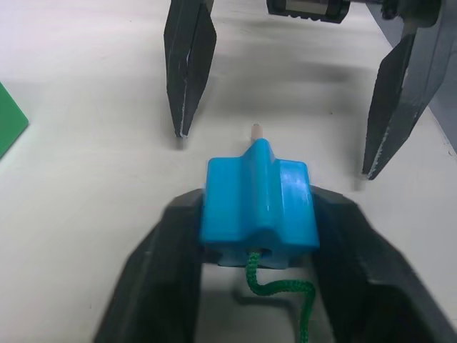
1. To push the darker green block @ (13,121) away from the sky blue block @ (258,209), should I put my hand on the left or right side of the darker green block @ (13,121), as seen from the camera?
right
2. After swapping the darker green block @ (13,121) with the sky blue block @ (258,209), is the darker green block @ (13,121) on the left or right side of the sky blue block @ (258,209), as seen by the camera?
right
